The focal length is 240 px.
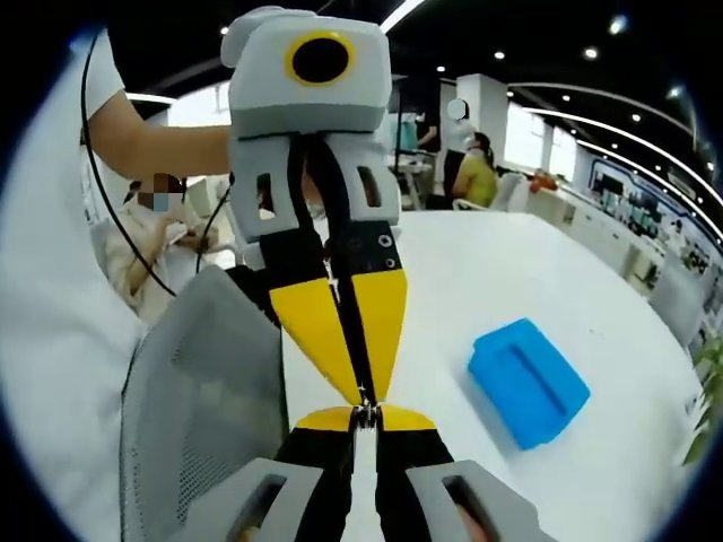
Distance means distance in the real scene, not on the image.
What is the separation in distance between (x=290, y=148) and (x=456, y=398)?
0.309 m

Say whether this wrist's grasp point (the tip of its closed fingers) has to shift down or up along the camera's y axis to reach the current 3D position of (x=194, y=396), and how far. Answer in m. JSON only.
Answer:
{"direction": "down", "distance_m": 0.044}

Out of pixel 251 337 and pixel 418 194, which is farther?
pixel 418 194

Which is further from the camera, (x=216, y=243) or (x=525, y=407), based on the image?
(x=216, y=243)

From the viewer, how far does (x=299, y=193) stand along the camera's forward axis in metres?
0.097

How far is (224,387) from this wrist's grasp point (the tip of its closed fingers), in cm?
18.5

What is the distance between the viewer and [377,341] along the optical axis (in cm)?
8.5

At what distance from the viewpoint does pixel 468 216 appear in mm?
814

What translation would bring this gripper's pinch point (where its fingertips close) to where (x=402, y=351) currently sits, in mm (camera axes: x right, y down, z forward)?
(51, 29, 205)

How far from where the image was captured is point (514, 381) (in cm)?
27.2

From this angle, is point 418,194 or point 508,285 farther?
point 418,194

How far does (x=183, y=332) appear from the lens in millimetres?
194

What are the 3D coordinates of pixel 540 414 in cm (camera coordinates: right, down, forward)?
(23.7, 17.0, 22.2)

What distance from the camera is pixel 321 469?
0.167ft

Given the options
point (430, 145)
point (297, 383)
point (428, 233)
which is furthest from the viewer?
point (430, 145)

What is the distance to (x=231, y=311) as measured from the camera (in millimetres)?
276

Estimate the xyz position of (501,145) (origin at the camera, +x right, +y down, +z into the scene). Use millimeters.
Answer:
(2383, -2493, 3108)

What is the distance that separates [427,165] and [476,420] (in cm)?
240.6

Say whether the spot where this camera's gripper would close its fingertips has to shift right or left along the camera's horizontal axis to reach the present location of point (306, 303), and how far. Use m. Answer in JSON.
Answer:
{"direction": "left", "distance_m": 0.024}

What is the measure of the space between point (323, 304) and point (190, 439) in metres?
0.200

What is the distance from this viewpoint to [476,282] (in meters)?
0.467

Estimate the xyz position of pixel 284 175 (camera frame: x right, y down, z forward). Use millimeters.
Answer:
(-35, -49, 92)

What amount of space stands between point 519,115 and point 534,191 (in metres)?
2.888

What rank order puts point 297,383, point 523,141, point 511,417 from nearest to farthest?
point 511,417
point 297,383
point 523,141

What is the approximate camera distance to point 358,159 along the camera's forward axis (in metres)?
0.104

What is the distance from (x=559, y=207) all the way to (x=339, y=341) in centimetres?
358.3
